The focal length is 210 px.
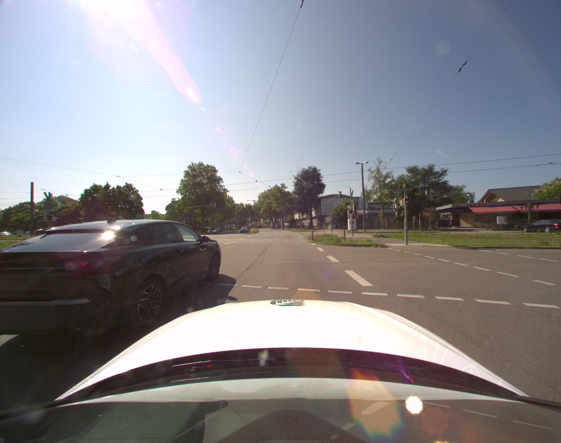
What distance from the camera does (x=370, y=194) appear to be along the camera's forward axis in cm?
4007

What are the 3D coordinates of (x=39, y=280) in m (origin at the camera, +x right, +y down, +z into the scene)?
(-2.27, 0.55, 1.94)

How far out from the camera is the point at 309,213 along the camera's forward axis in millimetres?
58412

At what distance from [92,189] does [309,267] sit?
5922 cm

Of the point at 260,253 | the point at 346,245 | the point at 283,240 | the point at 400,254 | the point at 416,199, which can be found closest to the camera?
the point at 400,254

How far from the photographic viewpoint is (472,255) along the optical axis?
896cm

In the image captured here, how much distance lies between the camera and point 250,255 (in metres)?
10.1

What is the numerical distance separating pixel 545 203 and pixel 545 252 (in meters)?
32.7

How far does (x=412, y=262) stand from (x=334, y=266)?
3005mm

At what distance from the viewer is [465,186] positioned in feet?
210

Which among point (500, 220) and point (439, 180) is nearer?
point (500, 220)

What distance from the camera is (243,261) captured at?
8531 millimetres

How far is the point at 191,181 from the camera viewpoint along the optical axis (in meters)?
51.3

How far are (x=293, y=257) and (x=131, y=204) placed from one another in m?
54.9

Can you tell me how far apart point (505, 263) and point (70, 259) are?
1147 centimetres

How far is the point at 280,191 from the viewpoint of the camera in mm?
56220

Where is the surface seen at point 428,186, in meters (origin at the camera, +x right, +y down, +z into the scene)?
(44.12, -10.27, 64.53)

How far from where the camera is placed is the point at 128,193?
50.2 meters

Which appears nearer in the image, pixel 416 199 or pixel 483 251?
pixel 483 251

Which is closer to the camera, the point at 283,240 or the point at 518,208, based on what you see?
the point at 283,240

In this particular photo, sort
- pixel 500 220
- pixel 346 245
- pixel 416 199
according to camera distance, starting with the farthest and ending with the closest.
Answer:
pixel 416 199, pixel 500 220, pixel 346 245

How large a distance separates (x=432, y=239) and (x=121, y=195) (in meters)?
59.6

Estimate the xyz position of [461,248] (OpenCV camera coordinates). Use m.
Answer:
(9.01, 1.44, 10.70)
